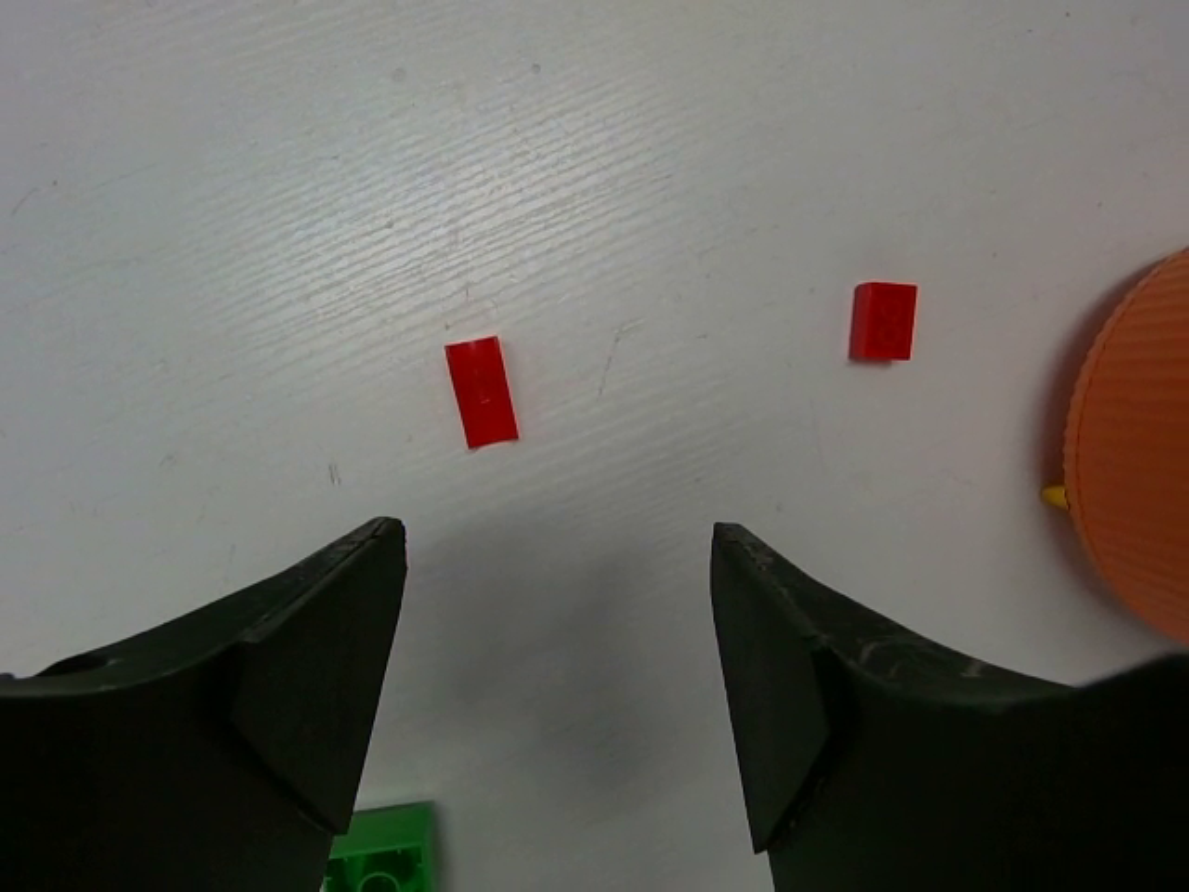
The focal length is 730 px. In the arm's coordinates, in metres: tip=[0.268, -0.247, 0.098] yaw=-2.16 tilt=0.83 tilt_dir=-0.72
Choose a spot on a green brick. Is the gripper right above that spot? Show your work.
Green brick: at (387, 850)
Going straight down, the gripper lands at: (527, 489)
Gap right in the picture ~ -0.044 m
Gap up in the picture ~ -0.107 m
Picture right, in the arm's axes = (cos(yaw), sin(yaw)) = (cos(-2.16), sin(-2.16)) = (-0.556, -0.831)
Picture up, in the arm's axes = (-sin(yaw), cos(yaw)) = (0.831, -0.556)
Move = gap right * picture right + gap up * picture up = -0.044 * (-0.556, -0.831) + (-0.107) * (0.831, -0.556) = (-0.064, 0.096) m
New position = tip + move = (0.268, -0.247) + (-0.064, 0.096) = (0.204, -0.151) m
Length of the move = sqrt((-0.064)**2 + 0.096**2) = 0.115 m
Lined up (within 0.02 m)? 0.115 >= 0.02, so no
